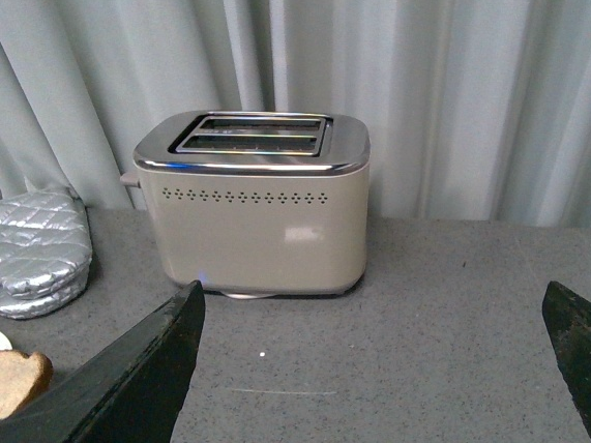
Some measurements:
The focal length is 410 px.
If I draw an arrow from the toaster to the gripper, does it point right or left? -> right
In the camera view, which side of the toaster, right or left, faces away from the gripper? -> left
